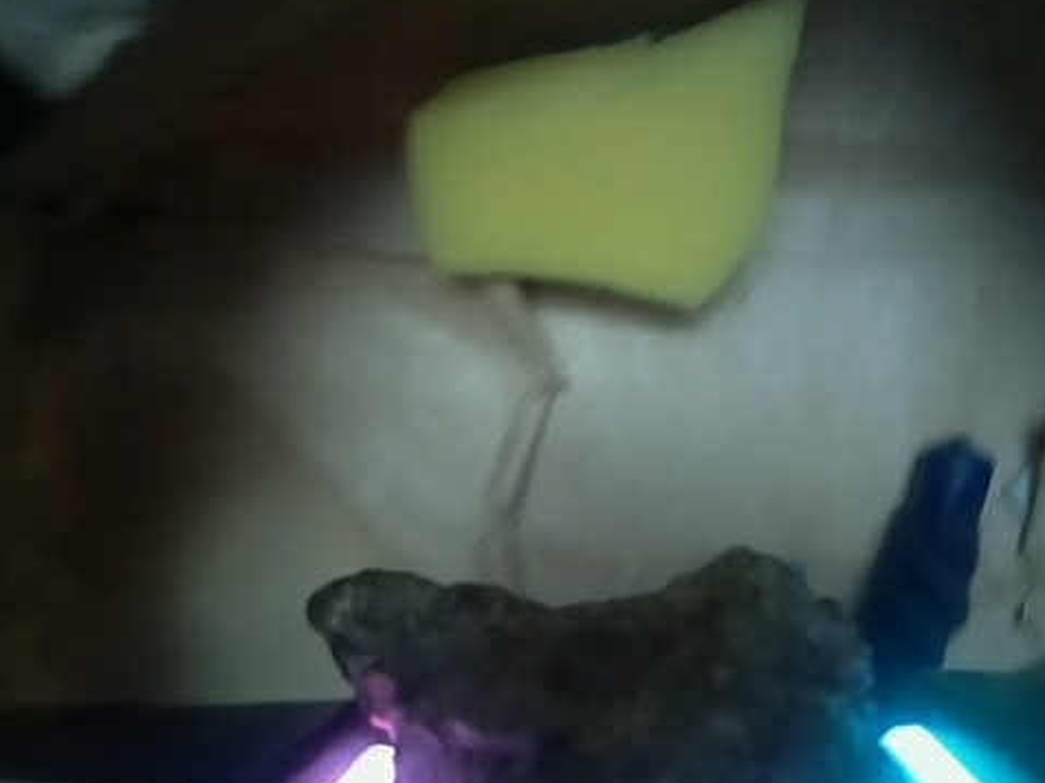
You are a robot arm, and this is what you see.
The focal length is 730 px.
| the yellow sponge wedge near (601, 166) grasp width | 1.7 inches |
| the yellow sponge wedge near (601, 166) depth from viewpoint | 4.6 inches |
